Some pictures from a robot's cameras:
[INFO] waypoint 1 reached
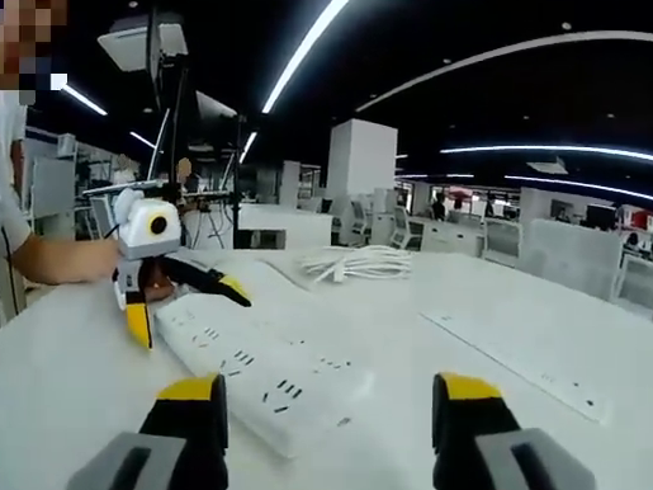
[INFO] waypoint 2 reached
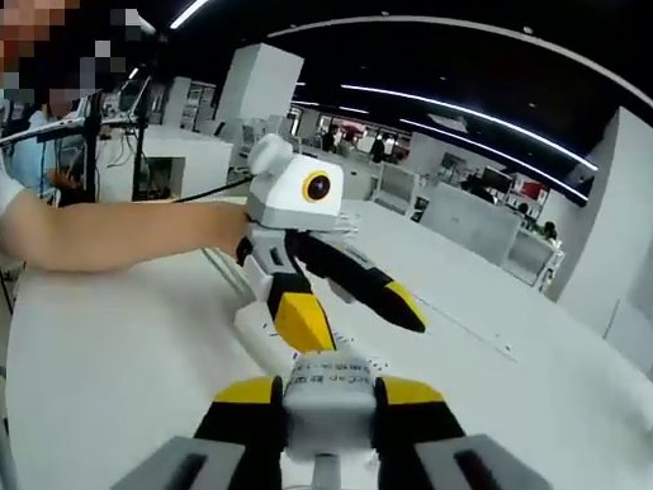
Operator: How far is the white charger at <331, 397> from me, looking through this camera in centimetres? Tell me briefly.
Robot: Maybe 8.1 centimetres.
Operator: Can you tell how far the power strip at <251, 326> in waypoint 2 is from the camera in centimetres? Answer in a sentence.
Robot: I'd say 24.4 centimetres.
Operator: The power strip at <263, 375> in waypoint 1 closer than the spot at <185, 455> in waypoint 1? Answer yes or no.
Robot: No
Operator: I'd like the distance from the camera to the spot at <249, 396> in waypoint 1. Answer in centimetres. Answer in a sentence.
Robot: The spot at <249, 396> in waypoint 1 sits about 14.0 centimetres away.
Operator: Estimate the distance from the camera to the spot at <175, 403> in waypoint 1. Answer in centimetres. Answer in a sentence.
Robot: The depth is 7.3 centimetres.
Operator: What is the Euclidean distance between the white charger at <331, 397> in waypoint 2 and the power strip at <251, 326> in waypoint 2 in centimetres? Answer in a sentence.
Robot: That's roughly 18.2 centimetres.
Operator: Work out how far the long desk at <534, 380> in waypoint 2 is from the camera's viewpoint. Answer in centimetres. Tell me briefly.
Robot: Roughly 29.2 centimetres.
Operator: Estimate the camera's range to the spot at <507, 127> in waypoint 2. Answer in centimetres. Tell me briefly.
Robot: Around 365.9 centimetres.
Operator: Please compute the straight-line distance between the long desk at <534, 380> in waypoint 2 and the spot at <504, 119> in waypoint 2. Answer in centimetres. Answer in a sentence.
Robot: I'd say 494.0 centimetres.
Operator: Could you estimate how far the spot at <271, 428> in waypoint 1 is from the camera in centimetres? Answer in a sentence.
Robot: The spot at <271, 428> in waypoint 1 sits about 11.9 centimetres away.
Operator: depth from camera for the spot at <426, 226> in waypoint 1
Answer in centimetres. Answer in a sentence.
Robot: It's roughly 294.8 centimetres from the lens.
